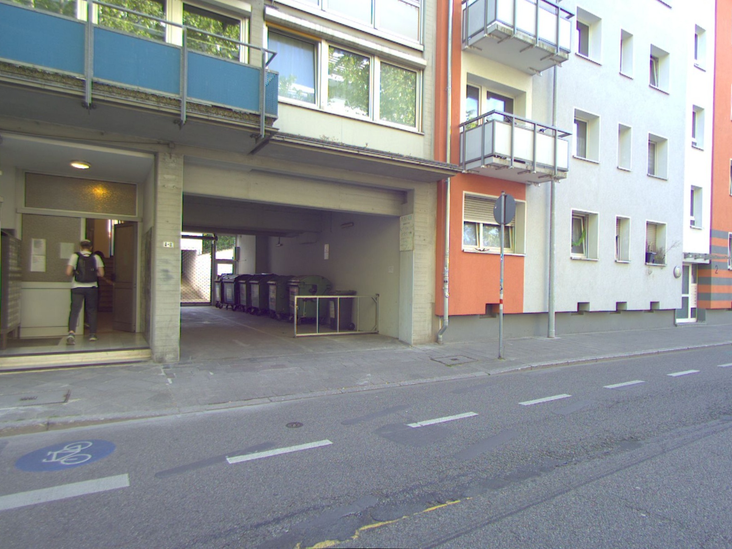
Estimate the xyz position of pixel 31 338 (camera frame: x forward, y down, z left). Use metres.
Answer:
(8.05, 1.11, 6.02)

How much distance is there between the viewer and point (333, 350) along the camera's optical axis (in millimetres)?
8753

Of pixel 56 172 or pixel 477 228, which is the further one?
pixel 477 228

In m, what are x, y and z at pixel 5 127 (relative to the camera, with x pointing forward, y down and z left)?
(6.45, -2.03, 5.17)

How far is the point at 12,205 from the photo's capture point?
27.5 feet

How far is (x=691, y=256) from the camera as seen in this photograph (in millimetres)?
16343

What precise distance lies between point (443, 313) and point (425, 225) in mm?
1953

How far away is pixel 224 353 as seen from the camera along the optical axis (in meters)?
8.09

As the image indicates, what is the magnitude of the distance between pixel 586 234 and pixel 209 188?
10.8 m

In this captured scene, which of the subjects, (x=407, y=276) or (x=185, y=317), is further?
(x=185, y=317)

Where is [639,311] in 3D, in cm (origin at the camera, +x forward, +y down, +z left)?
(1488, 118, -902)

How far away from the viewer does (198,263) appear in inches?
1150

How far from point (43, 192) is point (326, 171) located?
5457mm

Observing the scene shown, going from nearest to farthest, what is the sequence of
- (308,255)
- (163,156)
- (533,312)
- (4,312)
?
(163,156)
(4,312)
(533,312)
(308,255)

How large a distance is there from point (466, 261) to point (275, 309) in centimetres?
665

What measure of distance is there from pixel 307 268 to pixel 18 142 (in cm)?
927

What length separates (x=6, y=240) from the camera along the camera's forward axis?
8.33 meters

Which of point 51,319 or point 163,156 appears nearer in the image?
point 163,156

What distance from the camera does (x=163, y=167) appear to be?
7.42 metres

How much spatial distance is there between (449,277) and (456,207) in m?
1.56

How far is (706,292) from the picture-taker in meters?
16.8

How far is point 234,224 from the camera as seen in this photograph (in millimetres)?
14006

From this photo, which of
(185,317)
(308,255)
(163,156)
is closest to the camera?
(163,156)
